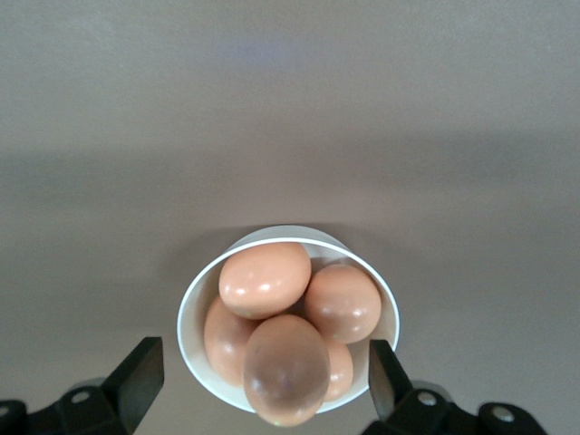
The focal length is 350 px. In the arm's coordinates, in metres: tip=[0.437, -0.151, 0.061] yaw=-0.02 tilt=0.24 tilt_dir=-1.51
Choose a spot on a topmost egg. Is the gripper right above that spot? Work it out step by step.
Topmost egg: pixel (285, 369)
Spot straight below the gripper: (269, 346)
Offset right in the image ≈ 0.007 m
Offset up in the image ≈ -0.005 m
Image right, in the arm's axes = (cos(yaw), sin(yaw)) = (cos(-0.02), sin(-0.02)) = (1.000, -0.020)
Image up, in the arm's axes = (-sin(yaw), cos(yaw)) = (0.020, 1.000)
Move = offset right × image right + offset up × image up = 0.007 × (1.000, -0.020) + (-0.005) × (0.020, 1.000) = (0.007, -0.005) m
Goal = tip + move = (0.437, -0.151) + (0.007, -0.005) = (0.444, -0.156) m
Length of the move = √(0.007² + (-0.005)²) = 0.009 m
Lined up (within 0.02 m)? 0.009 < 0.02, so yes
